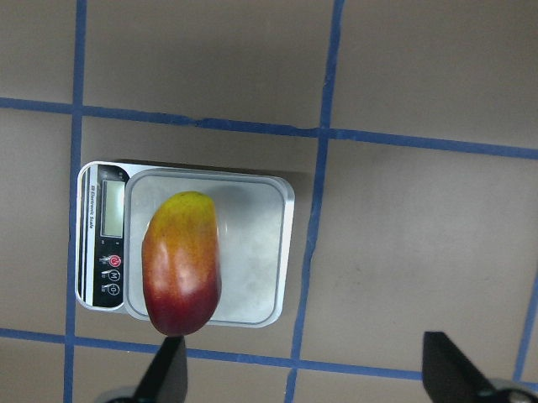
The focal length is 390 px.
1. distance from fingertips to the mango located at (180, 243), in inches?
6.3
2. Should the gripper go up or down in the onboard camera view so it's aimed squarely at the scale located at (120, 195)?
up
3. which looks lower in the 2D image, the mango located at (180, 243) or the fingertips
the fingertips
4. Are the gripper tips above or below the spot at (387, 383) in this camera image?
above
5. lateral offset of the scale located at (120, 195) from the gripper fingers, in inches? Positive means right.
-6.2
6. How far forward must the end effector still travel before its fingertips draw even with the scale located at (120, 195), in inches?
8.4
